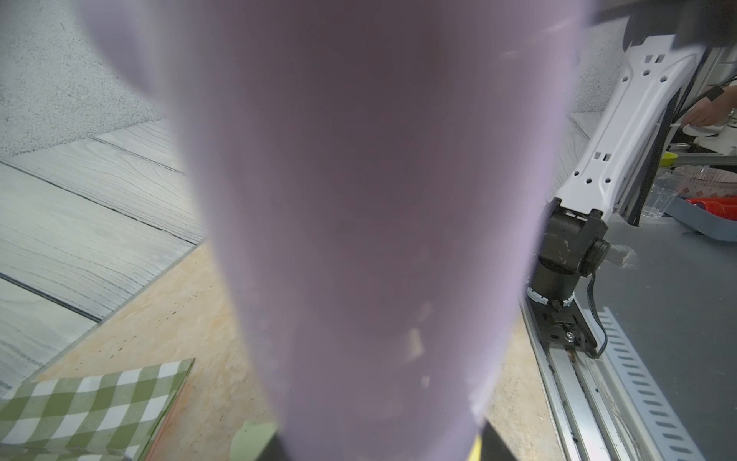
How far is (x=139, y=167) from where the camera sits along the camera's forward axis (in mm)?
513

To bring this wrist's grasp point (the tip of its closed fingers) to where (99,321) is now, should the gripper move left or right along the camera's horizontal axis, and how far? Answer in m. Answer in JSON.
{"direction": "left", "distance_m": 0.469}

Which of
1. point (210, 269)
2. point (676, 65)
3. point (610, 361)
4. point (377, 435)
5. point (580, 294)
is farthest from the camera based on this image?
point (210, 269)

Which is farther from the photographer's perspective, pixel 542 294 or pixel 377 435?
pixel 542 294

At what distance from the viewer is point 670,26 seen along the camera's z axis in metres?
0.276

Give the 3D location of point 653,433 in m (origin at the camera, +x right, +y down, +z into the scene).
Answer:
(0.301, 0.192, 0.278)

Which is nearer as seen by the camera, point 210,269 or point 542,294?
point 542,294

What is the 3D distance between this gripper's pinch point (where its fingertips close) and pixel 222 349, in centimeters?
37.4

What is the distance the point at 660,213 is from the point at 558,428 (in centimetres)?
60.9

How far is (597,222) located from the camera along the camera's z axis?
1.058ft

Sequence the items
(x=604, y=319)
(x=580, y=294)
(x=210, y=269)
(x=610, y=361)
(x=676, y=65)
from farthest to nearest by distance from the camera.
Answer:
(x=210, y=269), (x=580, y=294), (x=604, y=319), (x=610, y=361), (x=676, y=65)

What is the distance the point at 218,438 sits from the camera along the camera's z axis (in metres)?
0.287

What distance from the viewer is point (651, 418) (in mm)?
289

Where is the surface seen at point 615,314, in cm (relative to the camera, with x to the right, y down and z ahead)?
(37.3, 10.1, 40.3)

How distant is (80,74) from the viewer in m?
0.431

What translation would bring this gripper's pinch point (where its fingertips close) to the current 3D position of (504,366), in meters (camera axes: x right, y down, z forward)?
(0.171, 0.103, 0.252)

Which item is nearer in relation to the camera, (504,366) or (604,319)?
(504,366)

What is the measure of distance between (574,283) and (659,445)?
7.26 inches

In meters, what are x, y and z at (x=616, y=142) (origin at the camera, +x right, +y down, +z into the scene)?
(0.286, -0.115, 0.309)

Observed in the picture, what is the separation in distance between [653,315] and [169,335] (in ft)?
2.460

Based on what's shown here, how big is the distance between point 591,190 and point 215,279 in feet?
2.051

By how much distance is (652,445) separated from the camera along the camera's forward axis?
0.885ft

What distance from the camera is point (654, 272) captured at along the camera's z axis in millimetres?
467

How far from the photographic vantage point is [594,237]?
33.0 cm

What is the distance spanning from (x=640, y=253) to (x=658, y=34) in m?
0.391

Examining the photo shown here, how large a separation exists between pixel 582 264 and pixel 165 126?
2.676 feet

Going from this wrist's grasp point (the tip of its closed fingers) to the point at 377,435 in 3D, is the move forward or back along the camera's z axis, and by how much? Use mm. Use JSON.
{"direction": "back", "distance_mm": 35}
